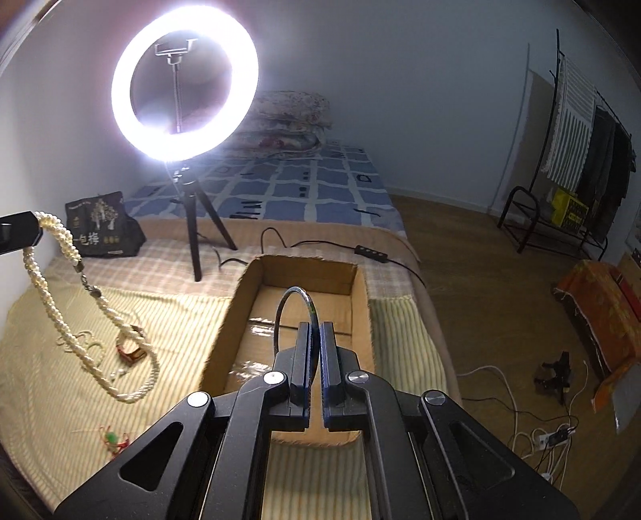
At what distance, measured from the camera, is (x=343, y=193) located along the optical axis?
0.80 meters

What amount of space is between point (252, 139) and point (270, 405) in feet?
3.78

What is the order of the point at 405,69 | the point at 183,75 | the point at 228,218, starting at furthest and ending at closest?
1. the point at 405,69
2. the point at 228,218
3. the point at 183,75

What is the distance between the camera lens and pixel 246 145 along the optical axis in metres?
1.01

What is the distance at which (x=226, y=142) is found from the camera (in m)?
1.00

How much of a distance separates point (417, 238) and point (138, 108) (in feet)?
4.21

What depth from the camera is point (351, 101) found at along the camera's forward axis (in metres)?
1.28

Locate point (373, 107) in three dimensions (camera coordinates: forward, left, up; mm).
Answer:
(1286, -364, 998)

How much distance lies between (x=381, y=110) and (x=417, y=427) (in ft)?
5.43

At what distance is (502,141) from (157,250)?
2090 millimetres

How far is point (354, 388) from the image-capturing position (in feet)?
0.24

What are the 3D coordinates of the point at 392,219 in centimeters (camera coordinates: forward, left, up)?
(67.6, -22.1, 13.5)

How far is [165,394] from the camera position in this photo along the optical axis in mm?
247

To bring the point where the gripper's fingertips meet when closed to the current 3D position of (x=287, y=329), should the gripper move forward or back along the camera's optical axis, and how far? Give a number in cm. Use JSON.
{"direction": "forward", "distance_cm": 21.6}

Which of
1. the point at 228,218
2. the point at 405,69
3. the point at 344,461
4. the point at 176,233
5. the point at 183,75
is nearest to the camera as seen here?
the point at 344,461

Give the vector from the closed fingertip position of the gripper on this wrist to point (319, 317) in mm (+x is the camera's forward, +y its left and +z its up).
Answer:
(237, -6, -41)

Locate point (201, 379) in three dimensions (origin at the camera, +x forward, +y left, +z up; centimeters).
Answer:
(21.6, 11.7, -11.8)

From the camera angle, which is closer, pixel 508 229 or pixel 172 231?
pixel 172 231

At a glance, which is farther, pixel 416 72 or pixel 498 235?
pixel 498 235

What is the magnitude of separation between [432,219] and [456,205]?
45.6 cm

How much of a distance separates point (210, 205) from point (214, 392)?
32.8cm

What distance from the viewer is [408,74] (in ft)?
3.63

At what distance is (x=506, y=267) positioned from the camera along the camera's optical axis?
1.09 m

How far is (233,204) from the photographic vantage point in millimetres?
690

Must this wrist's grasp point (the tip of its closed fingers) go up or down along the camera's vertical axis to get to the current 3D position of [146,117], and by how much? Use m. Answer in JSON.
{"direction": "up", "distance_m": 0.278}

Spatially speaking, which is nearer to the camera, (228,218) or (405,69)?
(228,218)

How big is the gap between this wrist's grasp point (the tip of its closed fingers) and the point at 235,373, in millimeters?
213
